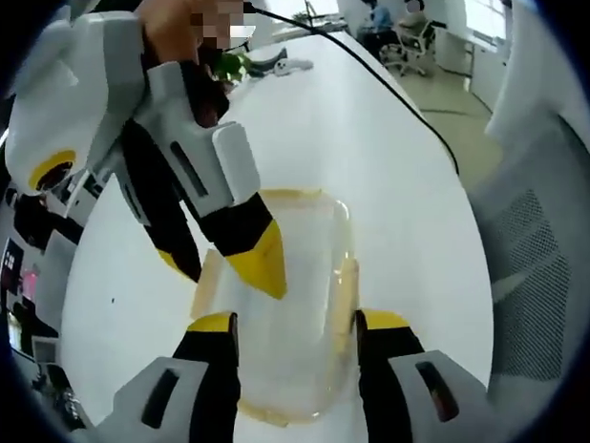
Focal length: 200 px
At what distance from the camera does the white table at (368, 142) appear (centimetres)? Tell me briefly.
Close to 27.9 centimeters.
Can you tell me whether the point at (221, 305) or the point at (261, 262) is closer to the camera? Tell me briefly.
The point at (261, 262) is closest.
How far back from the lens is the point at (384, 177) (centimetres)? Tell me briefly.
About 23.9 centimeters.
Camera-to-point at (372, 228) range (centimetres)? Tell me briefly.
Its depth is about 21.0 centimeters.
Depth estimate for the point at (148, 265), please. I need it in centimetres. Tell me briefly.
The point at (148, 265) sits about 27.3 centimeters away.
